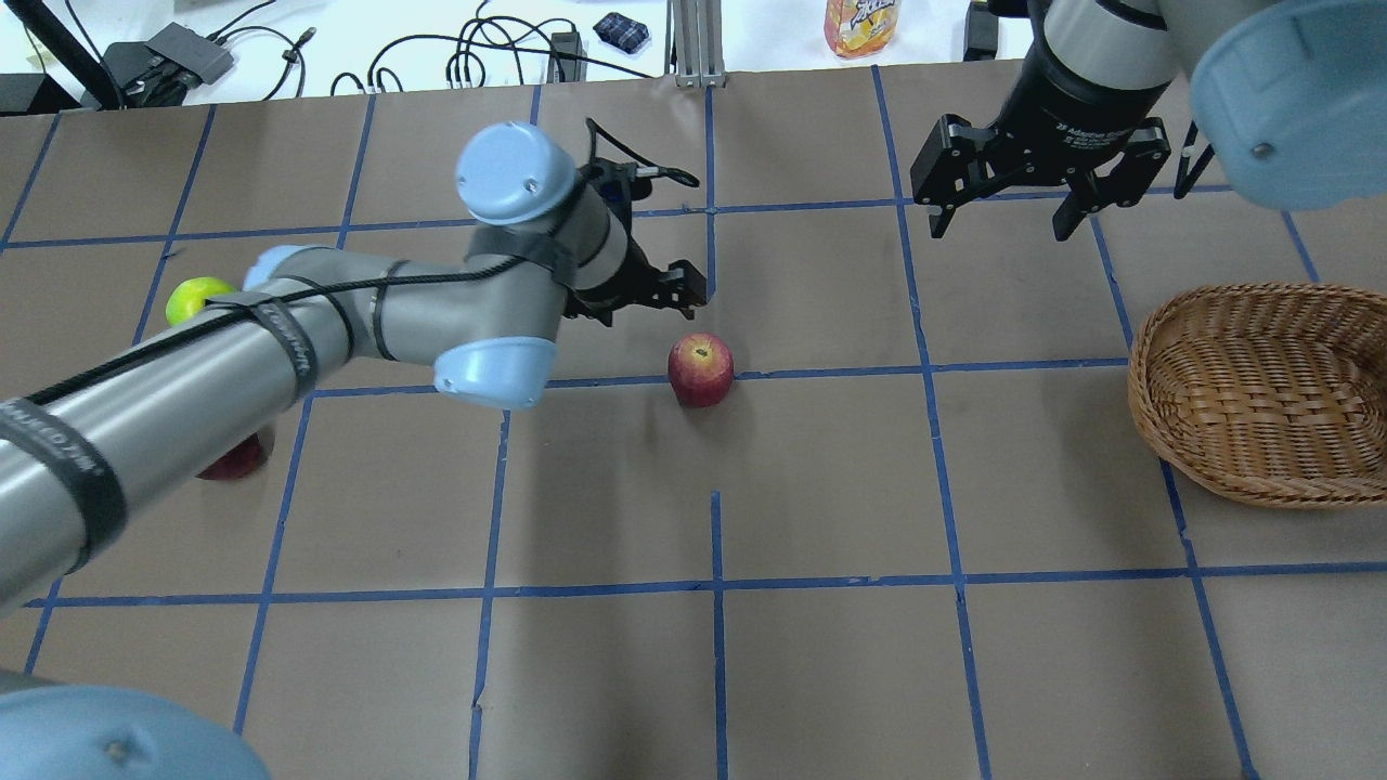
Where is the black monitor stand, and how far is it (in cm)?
(20, 94), 117.6 cm
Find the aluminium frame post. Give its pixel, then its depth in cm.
(694, 51), 100.8 cm
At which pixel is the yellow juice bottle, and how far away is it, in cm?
(853, 29), 113.6 cm
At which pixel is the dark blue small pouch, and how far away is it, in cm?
(623, 34), 120.3 cm
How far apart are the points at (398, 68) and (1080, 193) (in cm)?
110.5
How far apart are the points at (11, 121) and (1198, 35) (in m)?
1.49
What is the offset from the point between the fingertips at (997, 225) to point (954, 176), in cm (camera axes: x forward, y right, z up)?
-3.9, -4.5, 2.6
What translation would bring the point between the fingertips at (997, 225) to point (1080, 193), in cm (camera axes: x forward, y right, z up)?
-6.5, 2.9, 0.7
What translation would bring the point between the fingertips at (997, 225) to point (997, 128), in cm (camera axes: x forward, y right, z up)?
-9.9, -4.0, 3.8
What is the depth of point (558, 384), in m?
0.89
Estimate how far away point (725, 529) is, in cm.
80.5
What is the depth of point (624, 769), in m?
0.72
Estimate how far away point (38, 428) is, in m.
0.34
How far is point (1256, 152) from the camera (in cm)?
26.1
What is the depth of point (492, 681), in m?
0.76
